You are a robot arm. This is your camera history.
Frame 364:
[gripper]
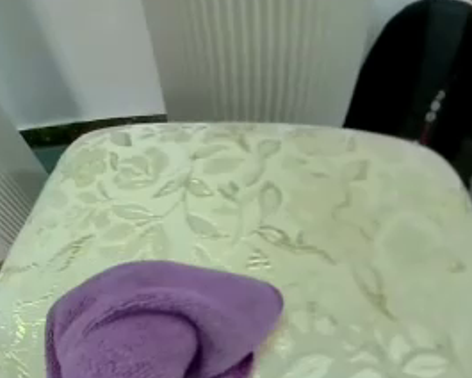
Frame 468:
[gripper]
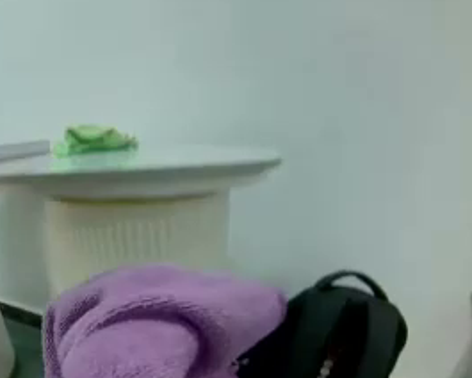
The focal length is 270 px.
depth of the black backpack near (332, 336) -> About 516 millimetres
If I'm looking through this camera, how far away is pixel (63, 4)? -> About 603 millimetres
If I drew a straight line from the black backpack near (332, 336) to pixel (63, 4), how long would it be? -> About 1035 millimetres
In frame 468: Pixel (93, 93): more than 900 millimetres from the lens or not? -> No
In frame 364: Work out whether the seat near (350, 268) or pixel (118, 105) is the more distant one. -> Pixel (118, 105)
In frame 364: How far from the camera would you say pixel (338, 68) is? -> About 344 millimetres
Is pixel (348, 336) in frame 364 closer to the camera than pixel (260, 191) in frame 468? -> Yes
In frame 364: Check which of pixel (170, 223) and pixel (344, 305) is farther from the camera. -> Pixel (170, 223)
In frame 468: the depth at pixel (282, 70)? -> About 639 millimetres
